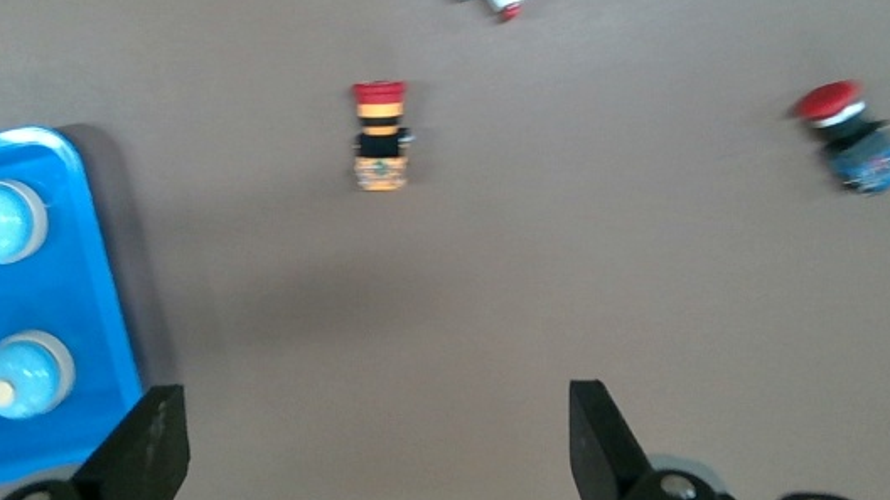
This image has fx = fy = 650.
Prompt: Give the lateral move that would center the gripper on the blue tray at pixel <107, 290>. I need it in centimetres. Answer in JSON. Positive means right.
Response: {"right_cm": -22}

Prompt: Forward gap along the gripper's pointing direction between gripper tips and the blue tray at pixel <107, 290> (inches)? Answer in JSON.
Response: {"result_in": 12}

